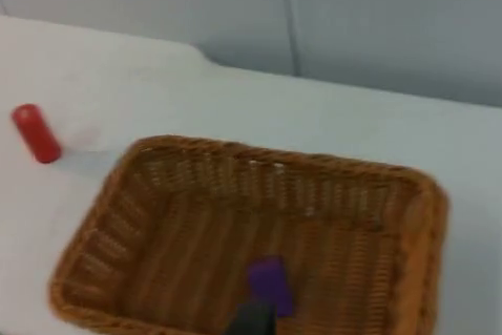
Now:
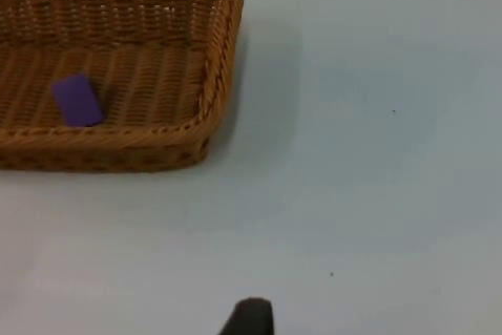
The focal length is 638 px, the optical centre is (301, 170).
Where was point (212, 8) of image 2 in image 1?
[412, 202]
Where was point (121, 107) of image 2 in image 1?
[307, 298]
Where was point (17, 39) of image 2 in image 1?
[212, 195]
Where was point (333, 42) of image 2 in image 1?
out of view
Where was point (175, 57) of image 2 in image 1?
[365, 240]
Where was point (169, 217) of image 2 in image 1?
out of view
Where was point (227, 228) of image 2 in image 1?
out of view
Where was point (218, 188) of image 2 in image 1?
out of view
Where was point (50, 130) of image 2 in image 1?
out of view
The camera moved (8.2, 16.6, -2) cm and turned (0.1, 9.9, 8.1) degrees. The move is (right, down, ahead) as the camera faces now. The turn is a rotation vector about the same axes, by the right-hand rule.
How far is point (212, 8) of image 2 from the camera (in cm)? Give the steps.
In image 1: (412, 202)
Lens distortion: small
With the camera's turn undone = (412, 202) rotated by (-0.1, -9.9, -8.1) degrees = (304, 195)
Shift in y = 195 - 8 = 187 px
Pixels from centre = 195 - 170 = 25 px
Depth = (focal length · move down - pixels from centre · move ahead) / shift = (638 · 16.6 - 25 · (-2)) / 187 = (10590.8 - (-50)) / 187 = 10640.8 / 187 = 56.9 cm
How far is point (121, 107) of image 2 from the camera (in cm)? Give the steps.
In image 1: (307, 298)
Lens distortion: small
With the camera's turn undone = (307, 298) rotated by (-0.1, -9.9, -8.1) degrees = (215, 306)
Shift in y = 306 - 107 = 199 px
Pixels from centre = 306 - 170 = 136 px
Depth = (focal length · move down - pixels from centre · move ahead) / shift = (638 · 16.6 - 136 · (-2)) / 199 = (10590.8 - (-272)) / 199 = 10862.8 / 199 = 54.6 cm
